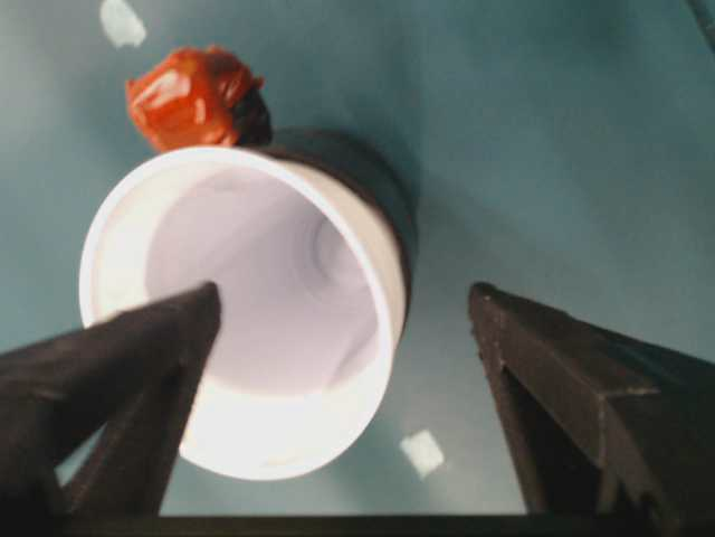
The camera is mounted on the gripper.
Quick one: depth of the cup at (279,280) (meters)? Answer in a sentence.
From the lens, the cup at (279,280) is about 0.220 m away.
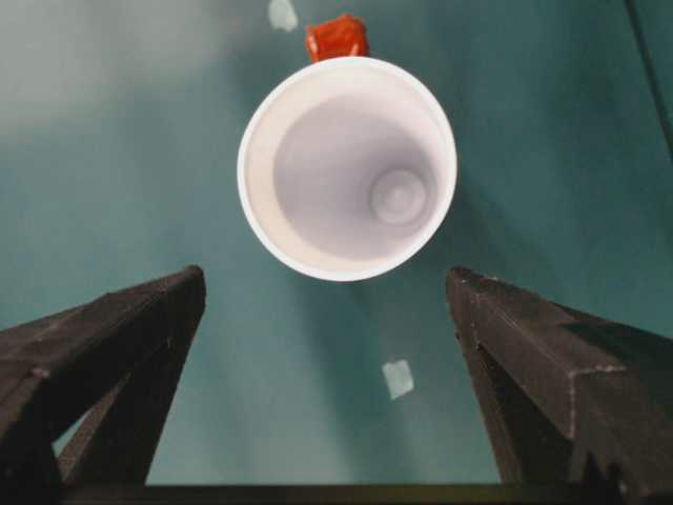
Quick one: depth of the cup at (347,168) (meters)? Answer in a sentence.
From the lens, the cup at (347,168) is about 0.287 m away.
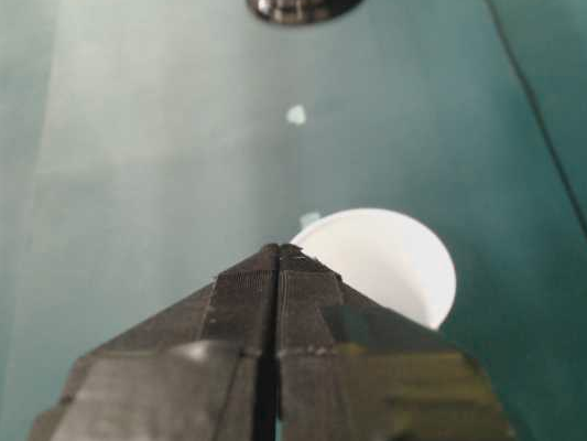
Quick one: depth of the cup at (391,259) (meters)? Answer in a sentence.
From the lens, the cup at (391,259) is about 0.335 m away.
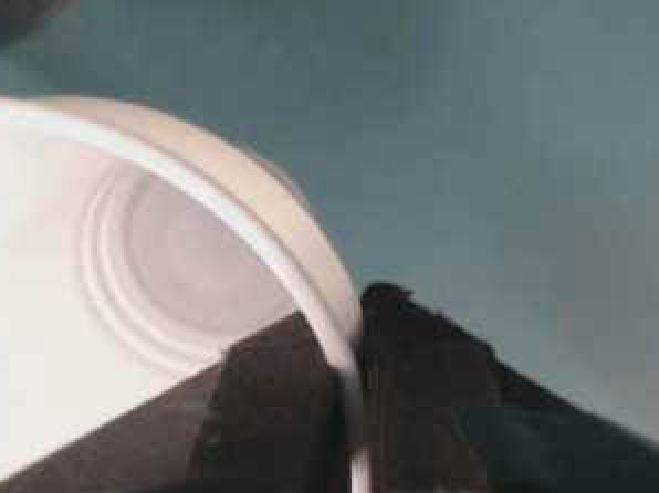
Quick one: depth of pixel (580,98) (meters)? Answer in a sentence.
From the lens, pixel (580,98) is about 0.244 m away.
